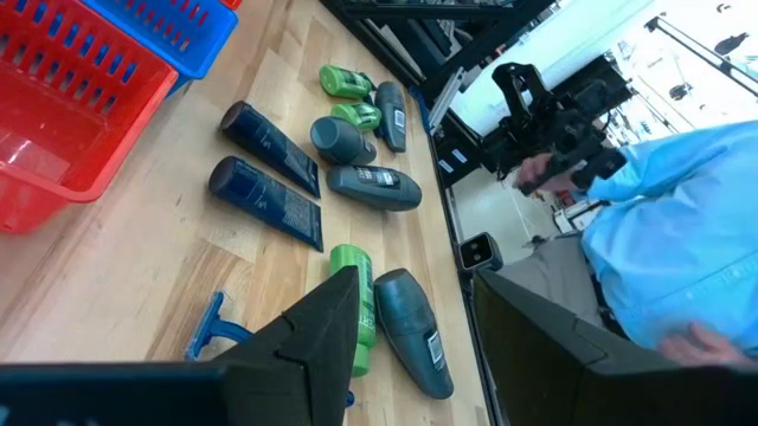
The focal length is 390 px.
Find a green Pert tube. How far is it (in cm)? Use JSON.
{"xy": [348, 255], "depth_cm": 28.9}
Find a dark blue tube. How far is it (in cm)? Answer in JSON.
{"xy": [241, 184], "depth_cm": 24.1}
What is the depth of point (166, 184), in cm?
21.6
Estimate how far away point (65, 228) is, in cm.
16.6
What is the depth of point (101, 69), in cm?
20.0
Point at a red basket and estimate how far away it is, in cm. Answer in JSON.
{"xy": [85, 83], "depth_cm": 20.4}
